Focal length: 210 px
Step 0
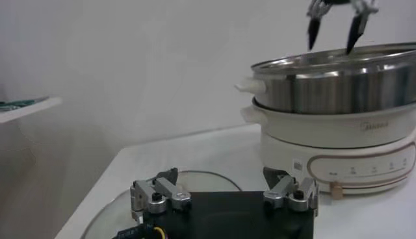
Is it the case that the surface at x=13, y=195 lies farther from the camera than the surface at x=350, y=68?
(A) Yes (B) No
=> (A) Yes
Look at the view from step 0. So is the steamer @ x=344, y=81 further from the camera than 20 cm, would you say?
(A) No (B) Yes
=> (B) Yes
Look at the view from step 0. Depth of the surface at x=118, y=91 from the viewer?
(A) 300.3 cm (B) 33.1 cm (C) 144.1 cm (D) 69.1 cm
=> (D) 69.1 cm
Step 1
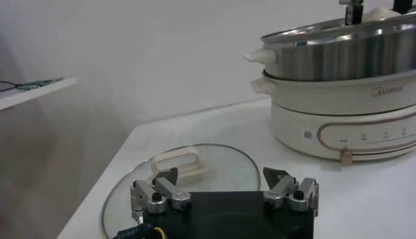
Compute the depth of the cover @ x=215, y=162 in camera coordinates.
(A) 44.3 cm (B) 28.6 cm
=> (A) 44.3 cm
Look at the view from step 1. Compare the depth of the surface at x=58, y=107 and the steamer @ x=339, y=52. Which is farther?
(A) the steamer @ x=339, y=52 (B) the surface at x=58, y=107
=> (B) the surface at x=58, y=107
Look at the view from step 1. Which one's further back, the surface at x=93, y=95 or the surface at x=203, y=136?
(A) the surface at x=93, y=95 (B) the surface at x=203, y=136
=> (A) the surface at x=93, y=95
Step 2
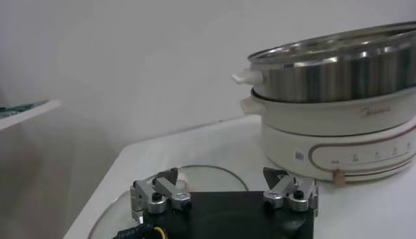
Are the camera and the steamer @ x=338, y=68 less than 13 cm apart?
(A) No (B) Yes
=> (A) No
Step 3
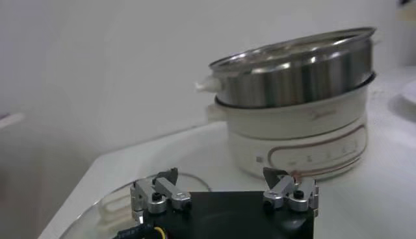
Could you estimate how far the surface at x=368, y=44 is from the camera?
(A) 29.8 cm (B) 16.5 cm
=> (A) 29.8 cm
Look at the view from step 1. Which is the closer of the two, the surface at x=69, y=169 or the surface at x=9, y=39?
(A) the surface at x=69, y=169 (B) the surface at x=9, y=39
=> (B) the surface at x=9, y=39
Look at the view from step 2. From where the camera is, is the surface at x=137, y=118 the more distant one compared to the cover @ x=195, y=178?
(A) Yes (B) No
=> (A) Yes
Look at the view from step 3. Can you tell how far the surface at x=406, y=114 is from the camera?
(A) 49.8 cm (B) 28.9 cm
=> (A) 49.8 cm
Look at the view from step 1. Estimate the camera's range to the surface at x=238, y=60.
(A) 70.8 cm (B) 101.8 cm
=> (A) 70.8 cm
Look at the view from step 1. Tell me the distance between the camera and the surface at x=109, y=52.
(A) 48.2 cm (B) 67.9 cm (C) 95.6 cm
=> (B) 67.9 cm
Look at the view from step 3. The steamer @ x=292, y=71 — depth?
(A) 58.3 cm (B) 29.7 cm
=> (B) 29.7 cm
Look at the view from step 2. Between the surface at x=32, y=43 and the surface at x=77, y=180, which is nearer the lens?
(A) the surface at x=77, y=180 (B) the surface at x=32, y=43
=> (B) the surface at x=32, y=43
